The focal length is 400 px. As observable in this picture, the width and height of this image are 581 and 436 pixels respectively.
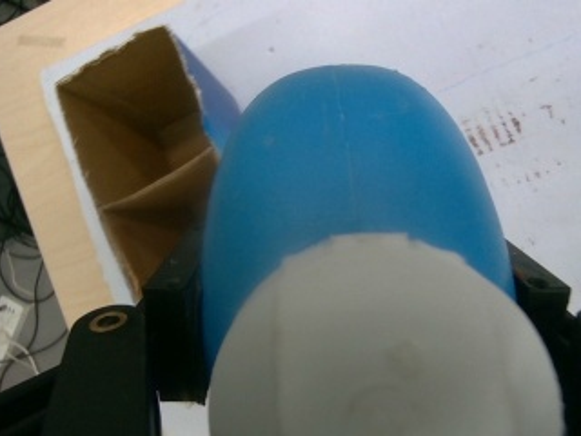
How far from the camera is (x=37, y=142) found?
498mm

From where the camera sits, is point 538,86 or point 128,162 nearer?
point 128,162

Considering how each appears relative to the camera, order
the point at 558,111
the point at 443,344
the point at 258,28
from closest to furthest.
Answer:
the point at 443,344 → the point at 558,111 → the point at 258,28

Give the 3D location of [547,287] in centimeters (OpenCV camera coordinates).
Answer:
(5.6, 1.5, 8.5)

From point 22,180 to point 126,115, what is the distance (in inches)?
9.19

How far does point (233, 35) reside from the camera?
43.8 centimetres

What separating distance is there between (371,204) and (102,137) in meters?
0.309

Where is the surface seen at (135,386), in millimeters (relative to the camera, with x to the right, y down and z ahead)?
(-25, 28, 65)

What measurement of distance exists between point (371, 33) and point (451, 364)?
0.421 metres

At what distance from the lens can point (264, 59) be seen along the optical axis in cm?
43.2

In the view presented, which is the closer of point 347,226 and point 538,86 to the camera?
point 347,226

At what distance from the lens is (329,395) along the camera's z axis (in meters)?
0.056

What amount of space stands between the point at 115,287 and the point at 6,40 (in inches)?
13.56

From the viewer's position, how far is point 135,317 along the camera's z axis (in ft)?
0.268

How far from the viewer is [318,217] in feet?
0.254

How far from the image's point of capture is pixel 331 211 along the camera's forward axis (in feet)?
0.254

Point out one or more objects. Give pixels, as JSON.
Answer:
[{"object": "bottle", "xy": [349, 155]}]

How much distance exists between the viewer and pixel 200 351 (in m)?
0.088
